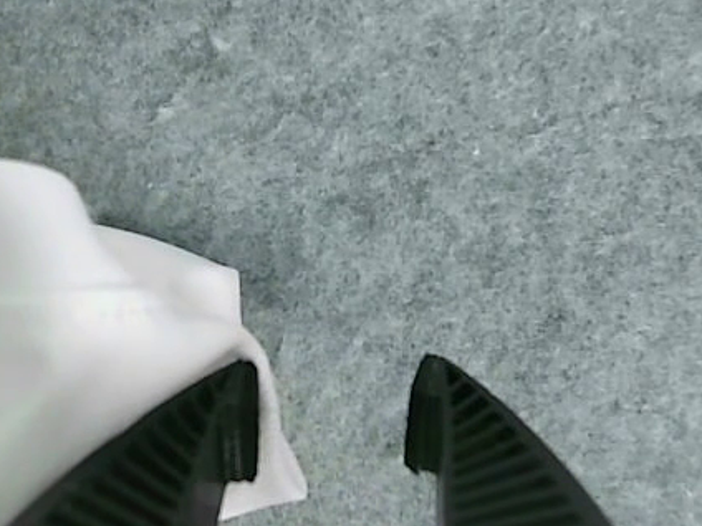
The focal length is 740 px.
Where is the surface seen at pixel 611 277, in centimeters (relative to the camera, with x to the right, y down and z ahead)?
(5.8, 0.3, 16.6)

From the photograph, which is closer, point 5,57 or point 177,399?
point 177,399

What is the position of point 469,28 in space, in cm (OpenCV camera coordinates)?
(2.6, -5.2, 16.5)

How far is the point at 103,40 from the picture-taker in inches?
6.65

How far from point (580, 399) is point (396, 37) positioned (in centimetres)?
9.1

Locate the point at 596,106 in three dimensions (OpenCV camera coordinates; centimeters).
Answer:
(5.4, -3.5, 16.5)

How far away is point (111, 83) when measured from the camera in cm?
16.9

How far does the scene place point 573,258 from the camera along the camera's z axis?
166 mm

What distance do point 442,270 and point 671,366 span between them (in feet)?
0.179

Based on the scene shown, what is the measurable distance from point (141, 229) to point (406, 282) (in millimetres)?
62

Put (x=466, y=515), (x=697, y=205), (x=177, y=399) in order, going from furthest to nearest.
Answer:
(x=697, y=205), (x=177, y=399), (x=466, y=515)

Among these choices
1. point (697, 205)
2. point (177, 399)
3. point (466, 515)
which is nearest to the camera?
point (466, 515)

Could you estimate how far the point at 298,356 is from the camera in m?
0.170

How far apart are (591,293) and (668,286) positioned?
0.017 m

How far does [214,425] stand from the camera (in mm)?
110

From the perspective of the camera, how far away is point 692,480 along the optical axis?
6.60 inches

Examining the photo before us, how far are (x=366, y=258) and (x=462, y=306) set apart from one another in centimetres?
2.4

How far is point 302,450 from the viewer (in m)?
0.171

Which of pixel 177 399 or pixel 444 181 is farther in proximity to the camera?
pixel 444 181

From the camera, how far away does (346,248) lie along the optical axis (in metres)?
0.169

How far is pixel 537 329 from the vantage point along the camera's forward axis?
16.8cm

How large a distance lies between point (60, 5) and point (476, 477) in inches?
5.48

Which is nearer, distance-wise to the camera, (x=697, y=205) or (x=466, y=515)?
(x=466, y=515)
